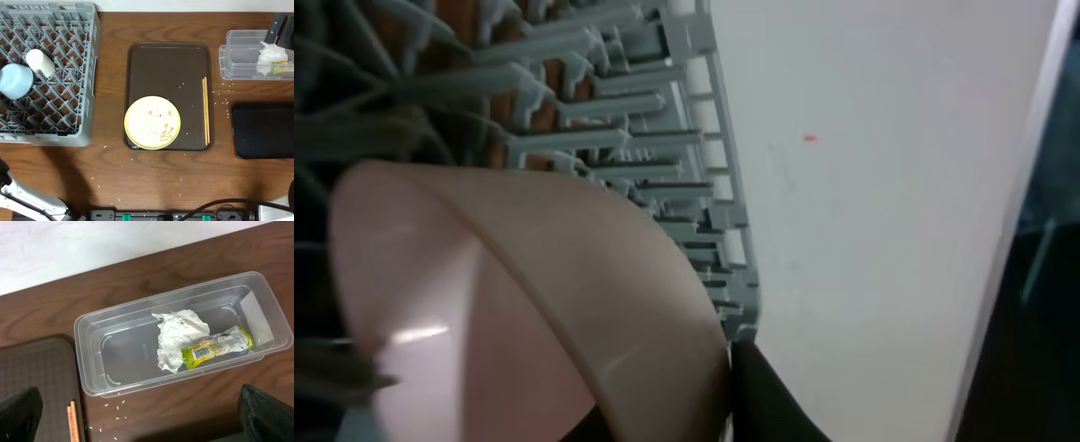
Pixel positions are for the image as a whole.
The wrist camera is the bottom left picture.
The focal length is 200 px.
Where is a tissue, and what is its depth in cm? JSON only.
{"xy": [174, 337], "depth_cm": 38.2}
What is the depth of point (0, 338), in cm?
45.1
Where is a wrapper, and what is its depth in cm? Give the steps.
Pixel: (215, 346)
Endpoints: (182, 358), (249, 335)
Size in pixels = sqrt((249 - 182)^2 + (358 - 335)^2) = 71 px
Real size ≈ 13.4 cm
Depth = focal length * real size / size in pixels = 200 * 13.4 / 71 = 37.7 cm
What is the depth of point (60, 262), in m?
0.434
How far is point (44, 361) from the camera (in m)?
0.421
